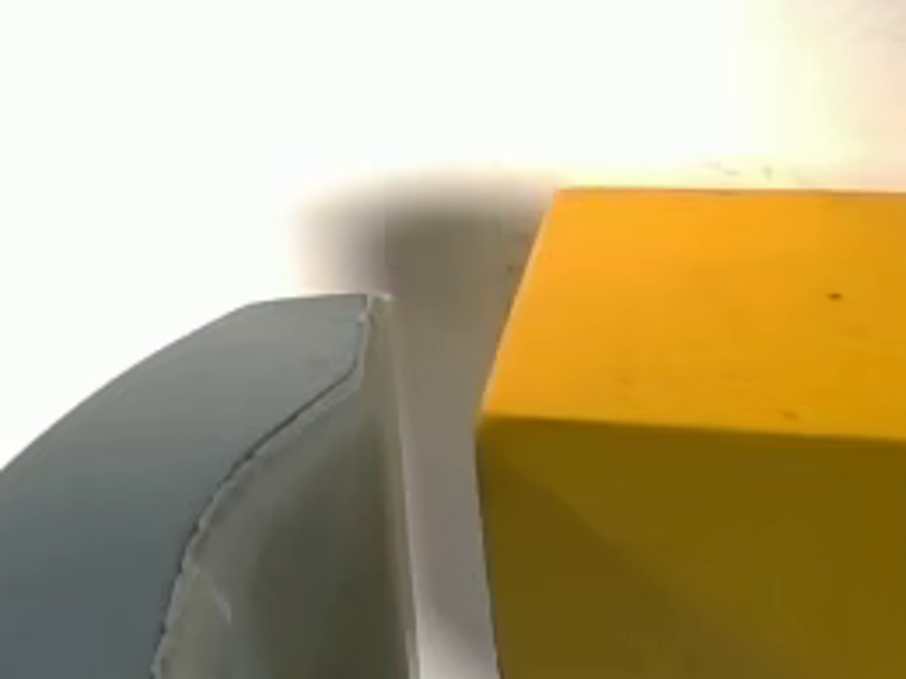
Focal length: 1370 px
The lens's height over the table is 12.8 centimetres.
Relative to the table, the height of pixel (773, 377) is 3.7 centimetres.
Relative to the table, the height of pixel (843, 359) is 3.4 centimetres.
